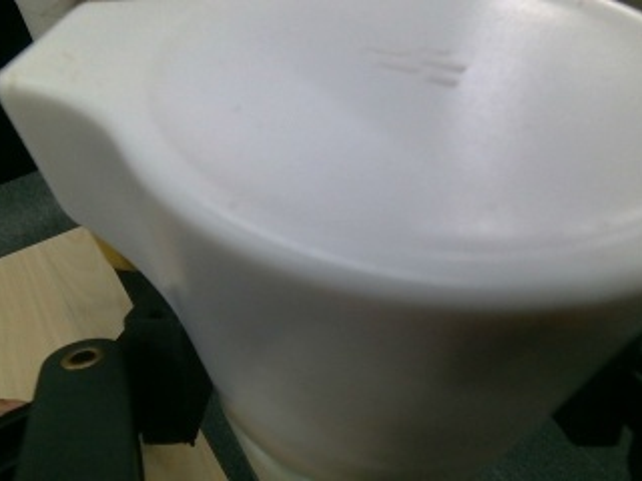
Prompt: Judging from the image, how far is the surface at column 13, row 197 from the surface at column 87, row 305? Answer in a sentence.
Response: Measured in 3D, the distance from the surface at column 13, row 197 to the surface at column 87, row 305 is 102.8 centimetres.

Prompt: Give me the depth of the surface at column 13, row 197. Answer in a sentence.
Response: Looking through the camera, the surface at column 13, row 197 is about 117.3 centimetres away.

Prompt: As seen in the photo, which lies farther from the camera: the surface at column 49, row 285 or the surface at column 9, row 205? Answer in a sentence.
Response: Of the two, the surface at column 49, row 285 and the surface at column 9, row 205, the farther is the surface at column 9, row 205.

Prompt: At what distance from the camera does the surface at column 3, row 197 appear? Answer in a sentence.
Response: The surface at column 3, row 197 appears at a camera distance of 117.1 centimetres.

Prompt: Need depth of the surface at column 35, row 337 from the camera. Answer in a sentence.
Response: From the lens, the surface at column 35, row 337 is about 35.5 centimetres away.

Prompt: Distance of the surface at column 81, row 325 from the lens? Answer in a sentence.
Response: The camera sees the surface at column 81, row 325 at a depth of 36.6 centimetres.

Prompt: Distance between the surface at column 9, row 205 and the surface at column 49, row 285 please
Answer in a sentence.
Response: The distance separating the surface at column 9, row 205 and the surface at column 49, row 285 is roughly 96.9 centimetres.

